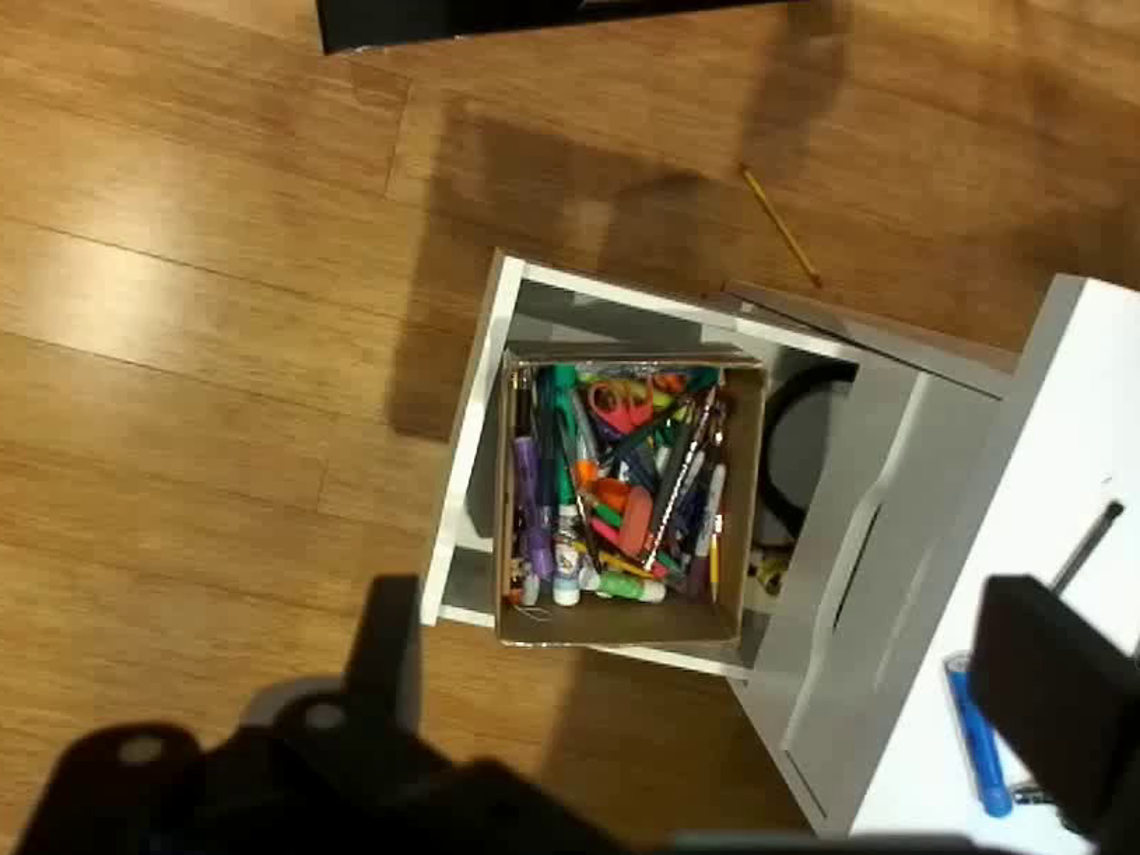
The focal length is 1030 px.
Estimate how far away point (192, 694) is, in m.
1.452
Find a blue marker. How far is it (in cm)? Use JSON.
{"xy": [996, 792], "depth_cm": 66.2}
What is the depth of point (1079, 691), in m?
0.130
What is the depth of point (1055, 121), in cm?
128.7
